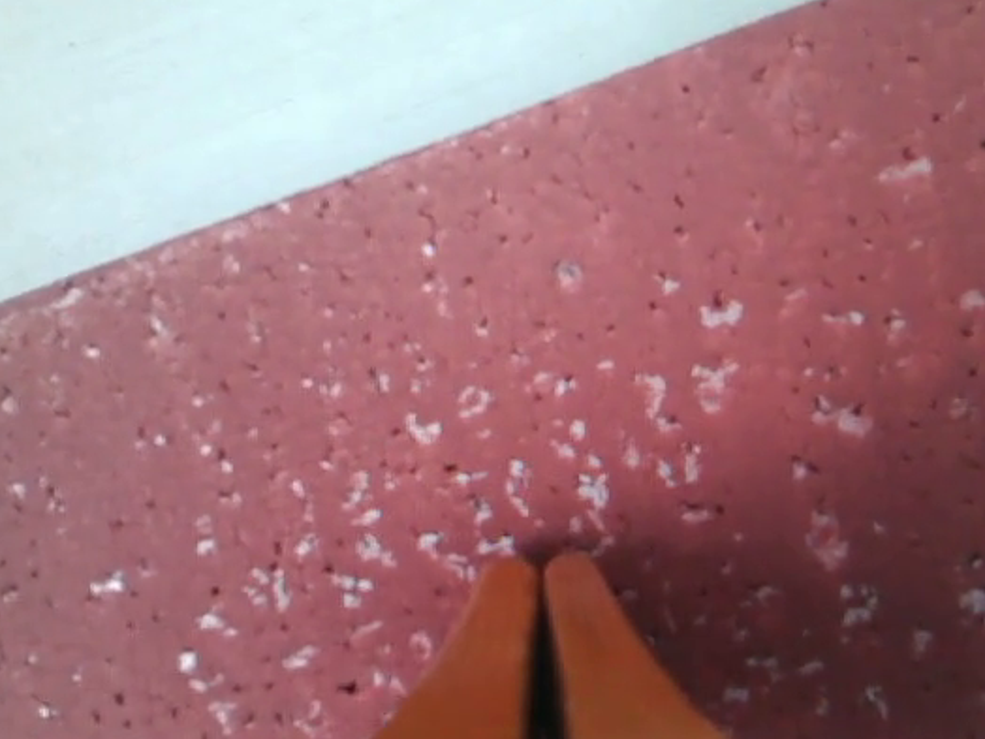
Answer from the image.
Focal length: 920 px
The side-to-side move that centers the gripper on the speckled brick at column 756, row 318 is 28 mm right.
Looking down the gripper's axis, the fingertips are behind the speckled brick at column 756, row 318 by 16 mm.
To line the gripper up with the speckled brick at column 756, row 318 in its own frame, it must move 37 mm up.
